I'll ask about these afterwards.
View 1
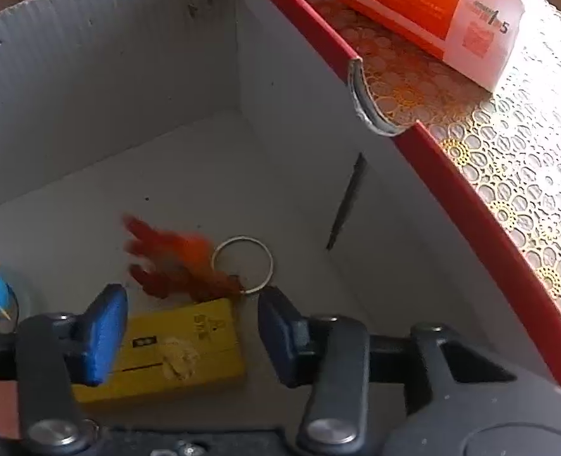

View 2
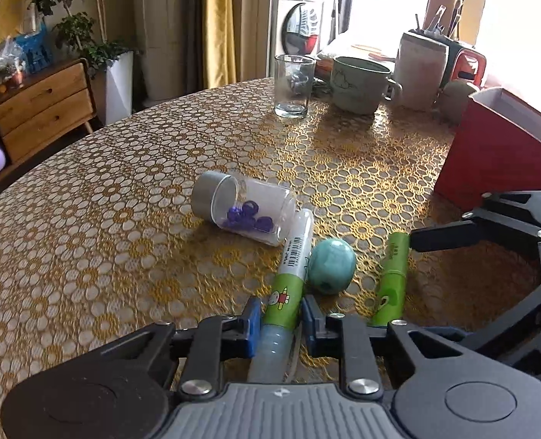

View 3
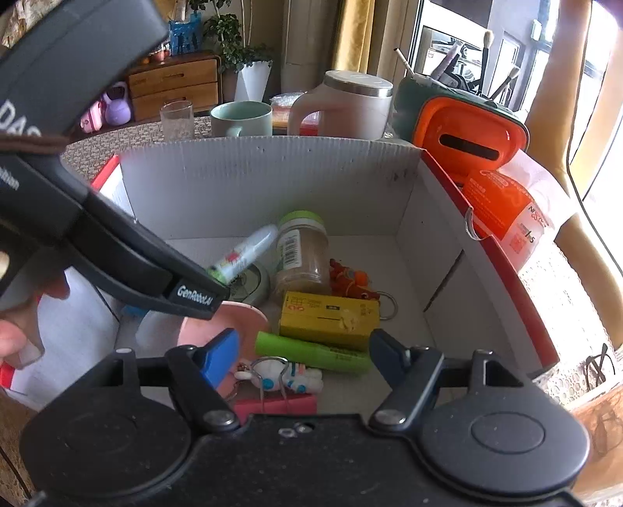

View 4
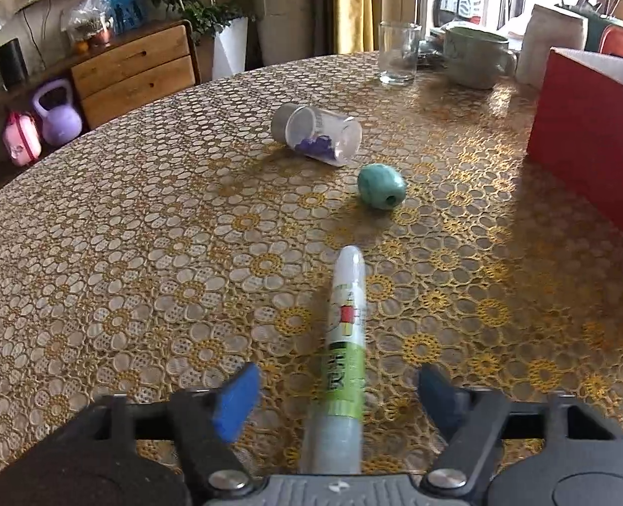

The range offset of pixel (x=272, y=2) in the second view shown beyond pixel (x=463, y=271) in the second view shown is 1.104 meters.
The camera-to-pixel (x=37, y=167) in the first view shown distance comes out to 0.207 meters.
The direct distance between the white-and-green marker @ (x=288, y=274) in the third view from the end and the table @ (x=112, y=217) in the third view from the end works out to 0.160 meters.
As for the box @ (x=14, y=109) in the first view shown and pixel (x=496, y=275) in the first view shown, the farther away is the box @ (x=14, y=109) in the first view shown.
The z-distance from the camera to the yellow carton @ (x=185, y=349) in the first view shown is 0.163 meters.
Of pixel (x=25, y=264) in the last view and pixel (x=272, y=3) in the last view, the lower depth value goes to pixel (x=25, y=264) in the last view.
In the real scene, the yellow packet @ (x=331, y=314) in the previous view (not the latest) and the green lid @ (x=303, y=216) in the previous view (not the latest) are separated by 0.087 meters, point to point.
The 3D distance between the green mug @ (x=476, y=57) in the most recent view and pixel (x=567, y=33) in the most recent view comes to 0.158 meters.
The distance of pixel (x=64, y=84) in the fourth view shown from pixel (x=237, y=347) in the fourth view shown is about 1.458 meters.
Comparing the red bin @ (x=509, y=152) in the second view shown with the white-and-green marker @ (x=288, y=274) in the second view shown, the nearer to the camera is the white-and-green marker.
